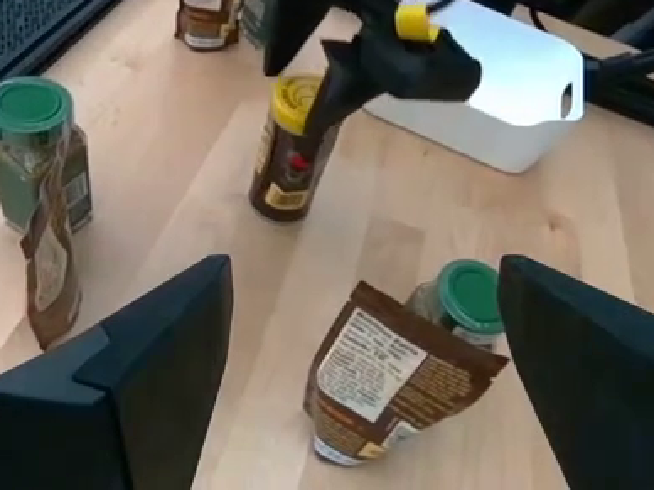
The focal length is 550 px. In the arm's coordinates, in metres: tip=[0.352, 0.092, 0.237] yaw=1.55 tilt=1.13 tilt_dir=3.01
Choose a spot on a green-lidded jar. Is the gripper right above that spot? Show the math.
Green-lidded jar: pixel (469, 297)
Spot straight below the gripper: below the picture
Gap right in the picture ≈ 0.103 m
Gap up in the picture ≈ 0.096 m
Picture right, in the arm's axes = (cos(yaw), sin(yaw)) = (cos(1.55), sin(1.55)) = (0.021, 1.000)
Picture up, in the arm's axes = (-sin(yaw), cos(yaw)) = (-1.000, 0.021)
Move = gap right × picture right + gap up × picture up = 0.103 × (0.021, 1.000) + 0.096 × (-1.000, 0.021) = (-0.094, 0.105) m
New position = tip + move = (0.352, 0.092) + (-0.094, 0.105) = (0.258, 0.197) m
Length of the move = √((-0.094)² + 0.105²) = 0.141 m
Lined up (within 0.02 m)? 0.141 ≥ 0.02, so no
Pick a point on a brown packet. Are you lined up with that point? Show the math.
Brown packet: pixel (385, 379)
Spot straight below the gripper: below the picture
Gap right in the picture ≈ 0.065 m
Gap up in the picture ≈ 0.061 m
Picture right, in the arm's axes = (cos(yaw), sin(yaw)) = (cos(1.55), sin(1.55)) = (0.021, 1.000)
Picture up, in the arm's axes = (-sin(yaw), cos(yaw)) = (-1.000, 0.021)
Move = gap right × picture right + gap up × picture up = 0.065 × (0.021, 1.000) + 0.061 × (-1.000, 0.021) = (-0.060, 0.066) m
New position = tip + move = (0.352, 0.092) + (-0.060, 0.066) = (0.292, 0.158) m
Length of the move = √((-0.060)² + 0.066²) = 0.089 m
Lined up (within 0.02 m)? 0.089 ≥ 0.02, so no
